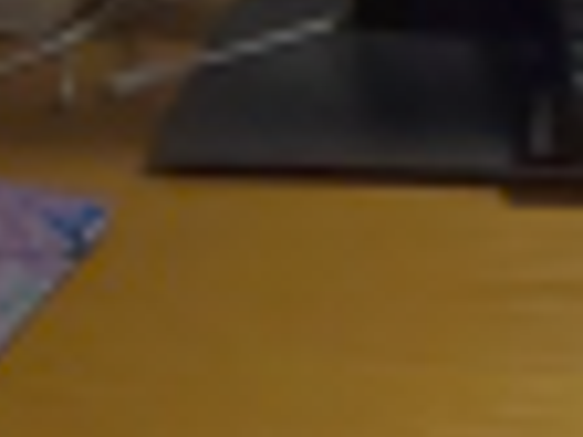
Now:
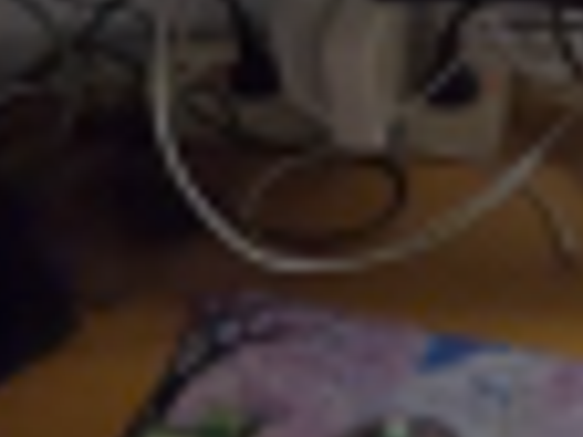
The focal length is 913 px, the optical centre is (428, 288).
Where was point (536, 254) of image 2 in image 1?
[31, 102]
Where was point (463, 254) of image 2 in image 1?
out of view
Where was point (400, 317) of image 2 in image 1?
out of view
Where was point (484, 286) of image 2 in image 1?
out of view
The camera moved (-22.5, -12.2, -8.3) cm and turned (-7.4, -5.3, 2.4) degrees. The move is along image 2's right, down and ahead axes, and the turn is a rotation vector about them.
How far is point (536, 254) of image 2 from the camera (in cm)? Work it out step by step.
In image 1: (31, 102)
Lens distortion: too large to triangulate
Estimated depth ≈ 50.7 cm
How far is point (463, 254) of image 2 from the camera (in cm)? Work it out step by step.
In image 1: out of view, so can't triangulate
Estimated depth ≈ 51.0 cm
